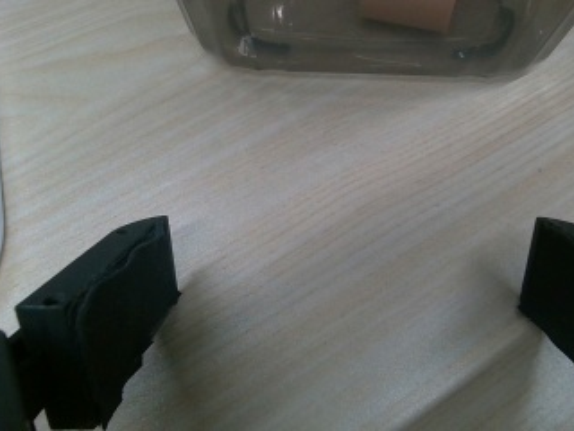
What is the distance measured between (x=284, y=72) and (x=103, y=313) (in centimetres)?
10.1

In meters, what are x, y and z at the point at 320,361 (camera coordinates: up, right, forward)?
(-0.036, 0.008, 0.095)

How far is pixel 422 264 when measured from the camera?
0.340ft

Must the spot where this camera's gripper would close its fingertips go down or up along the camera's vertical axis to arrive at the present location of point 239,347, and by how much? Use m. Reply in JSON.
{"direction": "down", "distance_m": 0.025}

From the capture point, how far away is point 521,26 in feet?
0.45

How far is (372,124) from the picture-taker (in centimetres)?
12.5

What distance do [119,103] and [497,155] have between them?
125 mm

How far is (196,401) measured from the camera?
0.09m

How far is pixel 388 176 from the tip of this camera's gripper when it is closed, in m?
0.02

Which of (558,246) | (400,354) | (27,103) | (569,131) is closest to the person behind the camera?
(558,246)

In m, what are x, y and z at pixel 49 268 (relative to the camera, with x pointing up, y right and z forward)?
(-0.015, -0.065, 0.112)

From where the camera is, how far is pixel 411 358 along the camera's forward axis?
0.09 m

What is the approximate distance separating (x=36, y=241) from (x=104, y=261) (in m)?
0.06

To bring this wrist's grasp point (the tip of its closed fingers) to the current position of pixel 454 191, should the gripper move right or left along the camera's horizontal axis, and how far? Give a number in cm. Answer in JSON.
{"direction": "right", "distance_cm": 3.2}

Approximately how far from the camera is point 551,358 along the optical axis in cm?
9.1

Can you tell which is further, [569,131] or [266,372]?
[569,131]

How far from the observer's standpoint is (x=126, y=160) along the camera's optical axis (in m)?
0.12

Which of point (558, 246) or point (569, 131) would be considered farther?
point (569, 131)

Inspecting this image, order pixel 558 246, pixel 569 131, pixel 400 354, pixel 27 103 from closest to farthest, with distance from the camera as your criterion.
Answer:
pixel 558 246, pixel 400 354, pixel 569 131, pixel 27 103

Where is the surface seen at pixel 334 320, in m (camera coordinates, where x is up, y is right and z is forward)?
(-0.027, 0.012, 0.099)

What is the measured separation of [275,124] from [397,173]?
42mm

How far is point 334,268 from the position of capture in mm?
105

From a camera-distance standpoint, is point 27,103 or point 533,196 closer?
point 533,196

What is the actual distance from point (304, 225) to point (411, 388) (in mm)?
50

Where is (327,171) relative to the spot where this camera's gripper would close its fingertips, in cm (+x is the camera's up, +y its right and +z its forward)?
(2.1, -0.5, 0.6)

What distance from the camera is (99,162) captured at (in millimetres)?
126
